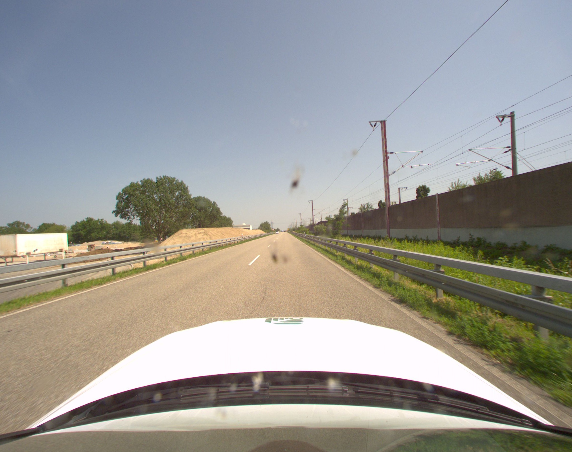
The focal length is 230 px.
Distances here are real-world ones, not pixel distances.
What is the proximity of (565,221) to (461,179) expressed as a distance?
57.7 m

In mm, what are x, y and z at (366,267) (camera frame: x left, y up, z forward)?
(-2814, -1446, 8280)

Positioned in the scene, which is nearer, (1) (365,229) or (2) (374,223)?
(2) (374,223)

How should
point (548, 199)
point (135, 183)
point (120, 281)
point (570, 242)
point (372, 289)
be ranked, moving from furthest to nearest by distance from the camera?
point (135, 183) > point (548, 199) > point (570, 242) > point (120, 281) > point (372, 289)

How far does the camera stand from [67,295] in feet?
19.5

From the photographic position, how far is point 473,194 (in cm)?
1266

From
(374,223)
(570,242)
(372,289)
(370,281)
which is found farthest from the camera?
(374,223)

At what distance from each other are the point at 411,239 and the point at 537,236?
28.6 feet

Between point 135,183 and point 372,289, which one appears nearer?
point 372,289

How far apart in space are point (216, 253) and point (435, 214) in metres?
15.4

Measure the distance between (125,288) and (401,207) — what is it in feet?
66.7

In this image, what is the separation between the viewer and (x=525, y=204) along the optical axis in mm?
9980

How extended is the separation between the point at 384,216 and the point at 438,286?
20652mm

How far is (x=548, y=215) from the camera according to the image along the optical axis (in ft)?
30.0

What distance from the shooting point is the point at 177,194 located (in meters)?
40.1

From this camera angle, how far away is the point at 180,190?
1511 inches

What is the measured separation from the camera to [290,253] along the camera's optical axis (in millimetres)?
15819

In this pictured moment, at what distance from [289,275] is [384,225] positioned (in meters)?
18.8

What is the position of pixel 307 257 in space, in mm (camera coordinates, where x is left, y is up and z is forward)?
(-1177, -1748, 12939)

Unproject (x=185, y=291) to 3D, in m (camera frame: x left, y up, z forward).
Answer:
(2.63, -1.69, 6.03)

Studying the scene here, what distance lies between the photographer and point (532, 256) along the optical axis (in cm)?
898

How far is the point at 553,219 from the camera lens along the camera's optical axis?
8967mm

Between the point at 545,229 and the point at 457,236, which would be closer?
the point at 545,229
